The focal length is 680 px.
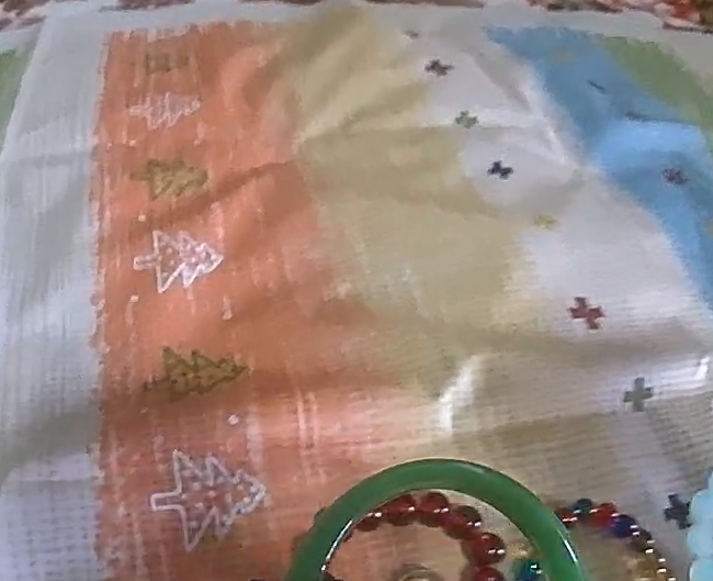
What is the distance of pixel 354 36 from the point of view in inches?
19.17

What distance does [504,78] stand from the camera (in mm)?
481

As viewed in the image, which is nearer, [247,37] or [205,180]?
[205,180]

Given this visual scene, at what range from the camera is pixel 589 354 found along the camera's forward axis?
29.9 centimetres

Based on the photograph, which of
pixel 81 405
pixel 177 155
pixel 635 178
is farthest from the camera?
pixel 635 178

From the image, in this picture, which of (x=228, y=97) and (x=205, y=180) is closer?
(x=205, y=180)

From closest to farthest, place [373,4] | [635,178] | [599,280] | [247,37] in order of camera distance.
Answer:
[599,280], [635,178], [247,37], [373,4]

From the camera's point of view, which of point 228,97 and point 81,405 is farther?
point 228,97

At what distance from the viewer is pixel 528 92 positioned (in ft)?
1.548

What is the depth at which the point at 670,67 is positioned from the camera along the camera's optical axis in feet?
1.869

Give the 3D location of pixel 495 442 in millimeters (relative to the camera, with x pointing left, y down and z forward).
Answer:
(-57, 60, 267)

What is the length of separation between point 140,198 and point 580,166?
0.877 feet

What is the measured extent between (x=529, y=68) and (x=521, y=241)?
0.721ft

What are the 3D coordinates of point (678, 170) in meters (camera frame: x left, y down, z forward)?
(-0.226, -0.094, 0.437)

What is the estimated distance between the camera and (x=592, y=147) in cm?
43.4

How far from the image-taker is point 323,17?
0.518m

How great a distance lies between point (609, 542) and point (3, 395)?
25.8 centimetres

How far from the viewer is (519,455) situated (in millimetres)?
264

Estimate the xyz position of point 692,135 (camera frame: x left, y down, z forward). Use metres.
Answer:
(-0.261, -0.132, 0.475)

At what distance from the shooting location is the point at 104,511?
0.222 metres

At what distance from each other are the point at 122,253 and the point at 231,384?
0.320 feet

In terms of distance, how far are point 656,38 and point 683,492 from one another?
0.531 metres

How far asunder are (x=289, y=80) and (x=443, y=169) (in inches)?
5.10
